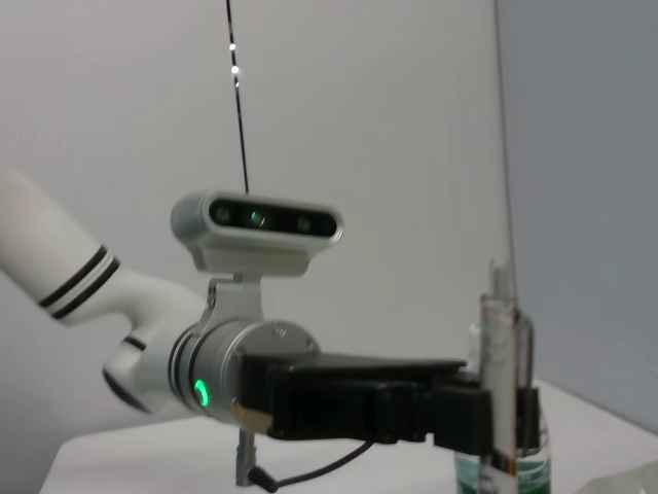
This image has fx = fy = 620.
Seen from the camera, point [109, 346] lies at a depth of 76 cm.
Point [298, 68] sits 79 cm from the camera.
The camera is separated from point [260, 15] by 78 cm.
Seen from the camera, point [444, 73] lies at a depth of 83 cm.
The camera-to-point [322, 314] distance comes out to 83 cm.
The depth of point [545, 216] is 78 cm.
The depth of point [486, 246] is 86 cm.
